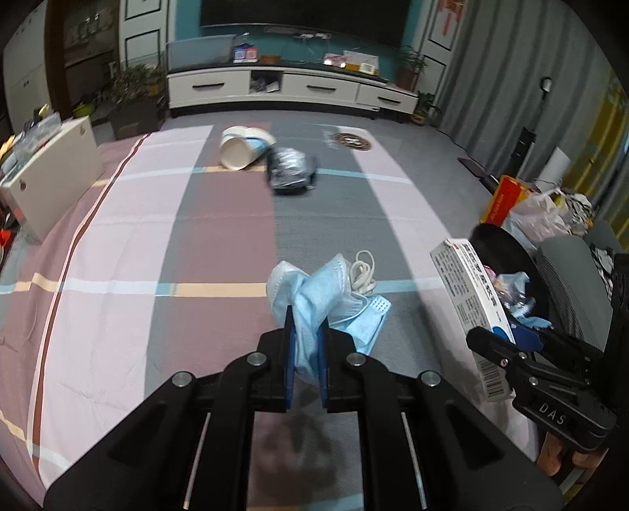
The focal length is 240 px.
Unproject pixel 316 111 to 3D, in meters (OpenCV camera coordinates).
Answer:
(0.094, -1.123, 1.684)

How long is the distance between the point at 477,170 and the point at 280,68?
178.5 cm

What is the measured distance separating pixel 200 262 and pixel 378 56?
2.303m

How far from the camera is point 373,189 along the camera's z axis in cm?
35.5

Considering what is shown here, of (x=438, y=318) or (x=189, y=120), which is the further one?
(x=189, y=120)

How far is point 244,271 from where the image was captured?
23.4 centimetres

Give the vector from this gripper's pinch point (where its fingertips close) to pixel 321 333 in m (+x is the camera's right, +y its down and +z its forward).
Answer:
(0.007, -0.001, -0.035)

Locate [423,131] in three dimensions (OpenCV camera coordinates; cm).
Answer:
(113.3, -115.6, 190.6)

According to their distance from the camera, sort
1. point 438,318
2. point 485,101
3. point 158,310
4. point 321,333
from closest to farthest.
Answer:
point 321,333 < point 158,310 < point 438,318 < point 485,101

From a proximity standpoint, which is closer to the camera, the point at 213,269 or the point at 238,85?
the point at 213,269

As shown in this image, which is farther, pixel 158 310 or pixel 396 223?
pixel 396 223

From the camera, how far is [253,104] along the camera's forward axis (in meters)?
1.535

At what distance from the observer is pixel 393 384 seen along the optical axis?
2.42 inches

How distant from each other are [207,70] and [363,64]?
125.6 cm

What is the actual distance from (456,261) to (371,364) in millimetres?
126

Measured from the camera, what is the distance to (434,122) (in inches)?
83.16

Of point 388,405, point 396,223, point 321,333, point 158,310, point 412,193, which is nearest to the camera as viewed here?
point 388,405

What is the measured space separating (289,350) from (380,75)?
2.397 meters

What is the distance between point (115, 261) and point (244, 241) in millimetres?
158

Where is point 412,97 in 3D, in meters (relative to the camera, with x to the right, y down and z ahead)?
(0.953, -1.366, 1.653)

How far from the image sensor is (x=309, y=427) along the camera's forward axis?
0.152 meters

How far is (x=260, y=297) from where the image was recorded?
0.718 feet

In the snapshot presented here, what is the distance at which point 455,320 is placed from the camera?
0.228 metres

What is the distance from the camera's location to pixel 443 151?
66.25 inches

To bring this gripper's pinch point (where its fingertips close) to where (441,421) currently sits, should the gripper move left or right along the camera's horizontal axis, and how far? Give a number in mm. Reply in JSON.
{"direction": "right", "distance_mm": 36}

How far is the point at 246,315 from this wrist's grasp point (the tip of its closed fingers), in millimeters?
93

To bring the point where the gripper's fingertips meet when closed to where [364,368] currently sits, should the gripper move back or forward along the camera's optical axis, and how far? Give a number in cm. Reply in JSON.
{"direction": "back", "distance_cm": 6.0}
